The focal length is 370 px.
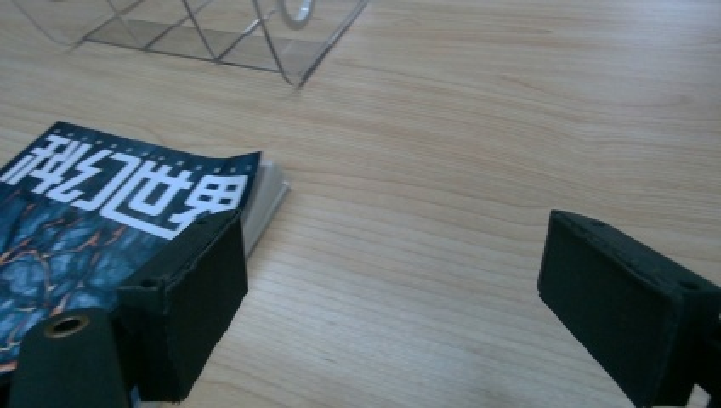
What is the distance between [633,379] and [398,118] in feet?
0.584

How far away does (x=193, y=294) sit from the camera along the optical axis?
0.070 meters

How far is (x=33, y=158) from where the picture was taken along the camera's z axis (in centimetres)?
23.0

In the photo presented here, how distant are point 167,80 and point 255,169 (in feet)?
0.520

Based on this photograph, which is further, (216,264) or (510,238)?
(510,238)

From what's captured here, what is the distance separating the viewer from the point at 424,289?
16.0 cm

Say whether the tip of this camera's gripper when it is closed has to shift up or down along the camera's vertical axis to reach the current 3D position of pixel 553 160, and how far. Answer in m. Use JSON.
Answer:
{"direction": "up", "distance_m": 0.029}

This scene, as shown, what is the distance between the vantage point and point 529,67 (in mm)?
235

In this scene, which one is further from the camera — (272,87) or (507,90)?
(272,87)

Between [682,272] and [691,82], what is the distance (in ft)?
0.697

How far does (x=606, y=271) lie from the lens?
0.242ft

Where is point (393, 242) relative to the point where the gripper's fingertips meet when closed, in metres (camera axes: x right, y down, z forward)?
(0.007, 0.012, 0.063)

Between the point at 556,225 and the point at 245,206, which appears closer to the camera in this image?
the point at 556,225

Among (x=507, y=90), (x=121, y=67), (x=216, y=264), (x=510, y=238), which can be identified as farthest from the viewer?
(x=121, y=67)

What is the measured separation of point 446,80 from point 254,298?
0.175 meters

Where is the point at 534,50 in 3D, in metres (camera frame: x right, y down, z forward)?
(0.116, -0.102, 0.245)

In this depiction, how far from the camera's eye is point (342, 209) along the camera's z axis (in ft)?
0.622

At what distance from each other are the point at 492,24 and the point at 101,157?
0.910ft

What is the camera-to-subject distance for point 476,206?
18.1 centimetres

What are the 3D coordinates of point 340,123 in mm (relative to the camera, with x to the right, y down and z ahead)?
(-12, -49, 227)

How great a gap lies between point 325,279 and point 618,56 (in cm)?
22.7

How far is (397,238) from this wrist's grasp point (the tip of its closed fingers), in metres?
0.065

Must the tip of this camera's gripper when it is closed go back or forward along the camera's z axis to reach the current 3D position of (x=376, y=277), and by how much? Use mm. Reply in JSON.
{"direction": "forward", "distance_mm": 53}

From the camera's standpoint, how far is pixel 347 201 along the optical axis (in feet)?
0.631

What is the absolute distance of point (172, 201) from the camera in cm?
19.4

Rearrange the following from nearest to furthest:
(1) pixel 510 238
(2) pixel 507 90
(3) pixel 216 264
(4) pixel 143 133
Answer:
(3) pixel 216 264
(1) pixel 510 238
(2) pixel 507 90
(4) pixel 143 133

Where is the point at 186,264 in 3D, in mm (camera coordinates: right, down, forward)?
(-33, 11, 69)
